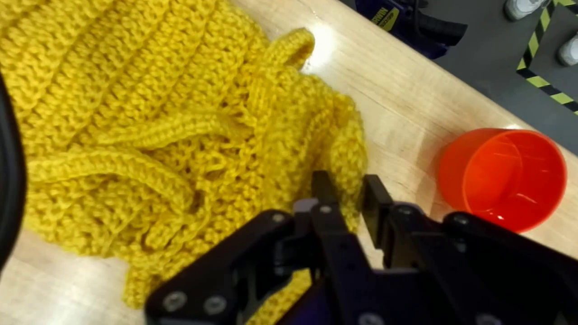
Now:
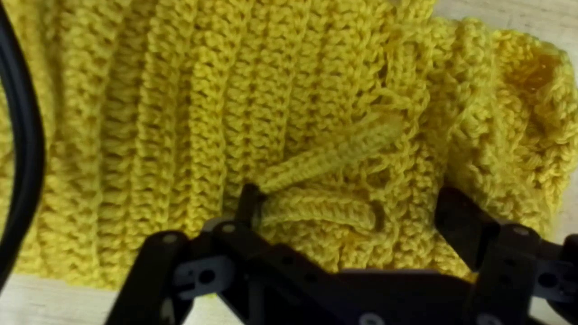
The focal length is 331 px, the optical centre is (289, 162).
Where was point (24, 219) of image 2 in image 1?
out of view
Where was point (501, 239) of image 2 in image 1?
on the gripper
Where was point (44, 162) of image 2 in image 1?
out of view
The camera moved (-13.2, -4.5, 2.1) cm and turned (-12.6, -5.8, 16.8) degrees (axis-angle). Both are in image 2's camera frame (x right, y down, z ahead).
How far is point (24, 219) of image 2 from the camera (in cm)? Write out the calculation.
Same point in image 1: out of view, so can't triangulate
Depth by eye ≈ 12.2 cm
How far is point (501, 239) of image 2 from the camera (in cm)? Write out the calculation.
Same point in image 1: it moves with the camera, so can't triangulate
Depth by eye ≈ 11.0 cm
